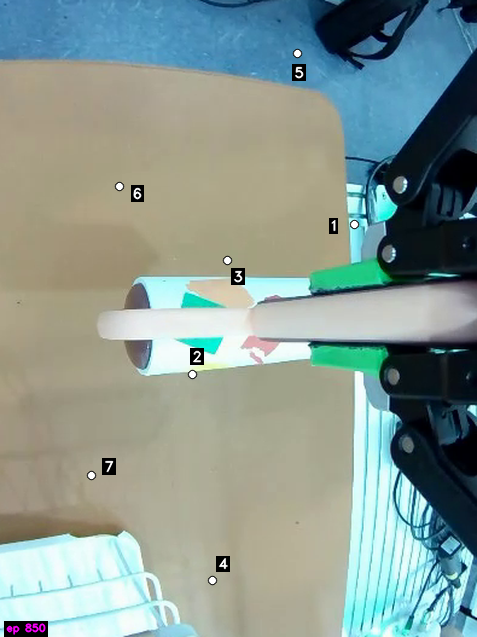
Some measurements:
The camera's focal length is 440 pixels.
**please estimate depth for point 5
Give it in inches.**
52.8 in

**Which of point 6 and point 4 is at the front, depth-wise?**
Point 6

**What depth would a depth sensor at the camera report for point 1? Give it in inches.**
22.9 in

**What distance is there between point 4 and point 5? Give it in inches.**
61.0 in

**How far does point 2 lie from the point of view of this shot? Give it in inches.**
14.9 in

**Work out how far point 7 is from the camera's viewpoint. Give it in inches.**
13.3 in

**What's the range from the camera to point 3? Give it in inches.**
15.3 in

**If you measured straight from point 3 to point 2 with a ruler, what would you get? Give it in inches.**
4.2 in

